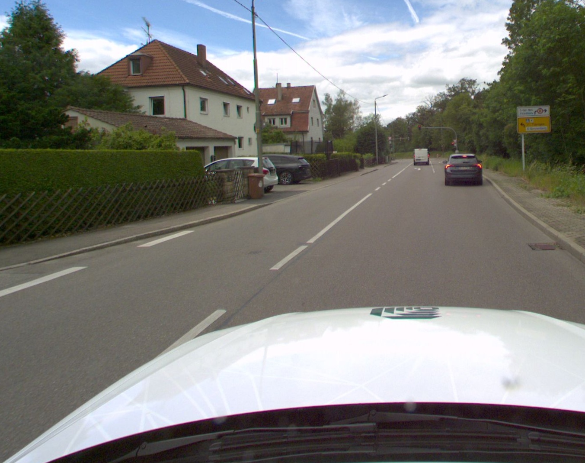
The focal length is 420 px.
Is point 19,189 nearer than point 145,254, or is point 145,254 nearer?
point 145,254

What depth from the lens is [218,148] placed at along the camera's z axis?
84.0 ft

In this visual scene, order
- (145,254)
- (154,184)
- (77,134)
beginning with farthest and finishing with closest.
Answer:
(77,134)
(154,184)
(145,254)

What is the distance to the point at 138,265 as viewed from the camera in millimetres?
7567

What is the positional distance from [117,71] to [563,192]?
107 ft

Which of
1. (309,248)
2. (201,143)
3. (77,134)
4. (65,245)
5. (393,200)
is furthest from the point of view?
(201,143)

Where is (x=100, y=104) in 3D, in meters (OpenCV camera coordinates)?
(-10.74, -7.41, 26.86)

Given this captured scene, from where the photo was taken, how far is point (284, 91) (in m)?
64.6

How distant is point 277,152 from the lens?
4652cm

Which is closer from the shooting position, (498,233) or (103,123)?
(498,233)

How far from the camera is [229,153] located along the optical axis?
2724cm

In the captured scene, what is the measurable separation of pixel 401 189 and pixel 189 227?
10052mm

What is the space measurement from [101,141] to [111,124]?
111 cm

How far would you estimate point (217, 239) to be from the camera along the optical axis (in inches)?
364

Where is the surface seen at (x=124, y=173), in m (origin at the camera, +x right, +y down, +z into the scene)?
(-4.06, -1.54, 11.91)

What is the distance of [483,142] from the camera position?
5640 centimetres

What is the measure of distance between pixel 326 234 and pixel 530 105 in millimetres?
20025

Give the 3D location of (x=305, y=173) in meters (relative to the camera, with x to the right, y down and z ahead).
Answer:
(0.79, -3.19, 23.97)

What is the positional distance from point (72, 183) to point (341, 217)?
5.96m

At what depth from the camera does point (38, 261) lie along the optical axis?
8446 mm

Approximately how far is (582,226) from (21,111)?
16124 millimetres

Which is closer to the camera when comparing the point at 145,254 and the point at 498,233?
the point at 498,233

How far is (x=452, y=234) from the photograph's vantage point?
7.82 meters
